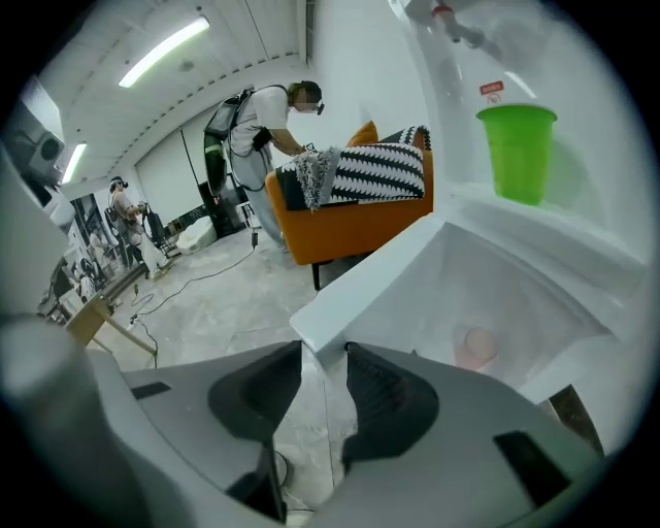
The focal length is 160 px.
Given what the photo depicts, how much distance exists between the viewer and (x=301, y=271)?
943 mm

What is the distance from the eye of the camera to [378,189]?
0.483 m

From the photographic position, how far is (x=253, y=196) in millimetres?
1016

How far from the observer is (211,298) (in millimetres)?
900

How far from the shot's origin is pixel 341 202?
0.506 m

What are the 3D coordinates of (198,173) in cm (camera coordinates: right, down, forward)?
(-265.6, -193.2, 236.1)

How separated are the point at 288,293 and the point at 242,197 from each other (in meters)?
2.603

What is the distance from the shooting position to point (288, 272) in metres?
0.966

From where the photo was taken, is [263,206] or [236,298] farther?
[263,206]

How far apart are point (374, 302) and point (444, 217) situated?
6.99 inches

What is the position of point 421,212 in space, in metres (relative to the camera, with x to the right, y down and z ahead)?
(0.396, -0.234, 0.587)

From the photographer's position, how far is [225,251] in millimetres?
1777

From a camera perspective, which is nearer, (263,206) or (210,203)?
(263,206)

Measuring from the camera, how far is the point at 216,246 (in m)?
2.121

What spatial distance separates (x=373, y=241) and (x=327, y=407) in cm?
61.3

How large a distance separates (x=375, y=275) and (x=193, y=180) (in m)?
4.114

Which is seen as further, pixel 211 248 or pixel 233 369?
pixel 211 248

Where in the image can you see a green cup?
(518, 151)
